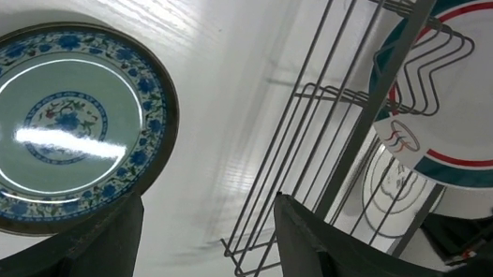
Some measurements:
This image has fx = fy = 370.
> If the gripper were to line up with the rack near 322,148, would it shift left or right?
Right.
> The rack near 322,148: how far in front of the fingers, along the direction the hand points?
21.0 centimetres.
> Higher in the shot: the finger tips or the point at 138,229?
The finger tips.
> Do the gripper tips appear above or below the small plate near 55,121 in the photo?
Below.
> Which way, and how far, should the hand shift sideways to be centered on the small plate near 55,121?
Left 10.0 centimetres.
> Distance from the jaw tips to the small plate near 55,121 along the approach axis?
8.6 centimetres.
